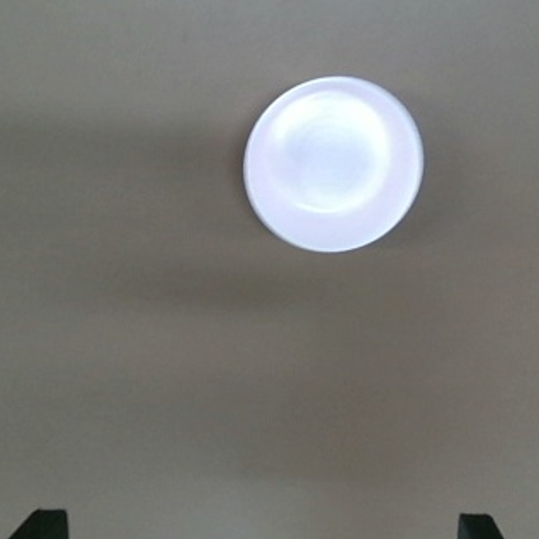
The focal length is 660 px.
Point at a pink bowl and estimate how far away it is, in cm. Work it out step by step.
Pixel: (335, 165)
Edge pixels: (333, 77), (333, 252)
Span in pixels = 252 − 77 = 175 px
Physical span ≈ 12.5 cm
Depth = focal length × physical span / span in pixels = 660 × 12.5 / 175 = 47.1 cm
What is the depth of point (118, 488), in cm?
58.7
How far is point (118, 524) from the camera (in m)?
0.602
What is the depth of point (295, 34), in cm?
45.6
